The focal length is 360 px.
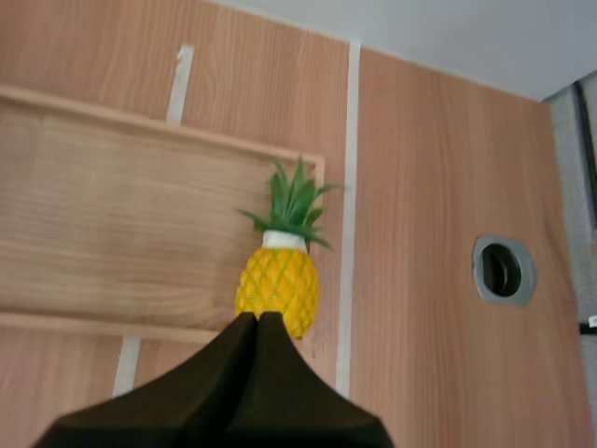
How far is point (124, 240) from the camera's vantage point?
0.266 meters

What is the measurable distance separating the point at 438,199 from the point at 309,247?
0.162m

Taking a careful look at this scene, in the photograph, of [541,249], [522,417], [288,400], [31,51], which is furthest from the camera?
[541,249]

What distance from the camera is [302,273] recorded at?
241mm

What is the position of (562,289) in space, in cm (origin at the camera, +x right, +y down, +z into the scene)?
(28.4, 6.8, 39.0)

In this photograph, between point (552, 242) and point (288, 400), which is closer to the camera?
point (288, 400)

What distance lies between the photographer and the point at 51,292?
245 mm

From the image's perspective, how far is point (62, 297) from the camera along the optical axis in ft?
0.806

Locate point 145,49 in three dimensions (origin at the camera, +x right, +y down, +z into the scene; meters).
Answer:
(-0.137, -0.157, 0.315)

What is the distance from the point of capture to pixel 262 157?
1.001 feet

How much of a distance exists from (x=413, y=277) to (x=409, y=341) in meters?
0.058

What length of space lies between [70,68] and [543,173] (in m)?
0.496

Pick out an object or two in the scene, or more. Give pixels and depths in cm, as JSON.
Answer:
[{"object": "pineapple", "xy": [278, 280], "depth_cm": 23.4}]

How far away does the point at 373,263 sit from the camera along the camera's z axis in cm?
33.0

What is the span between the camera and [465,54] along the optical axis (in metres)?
0.386

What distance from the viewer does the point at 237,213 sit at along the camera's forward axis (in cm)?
29.5

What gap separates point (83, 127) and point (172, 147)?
6.6cm

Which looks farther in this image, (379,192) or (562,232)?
(562,232)
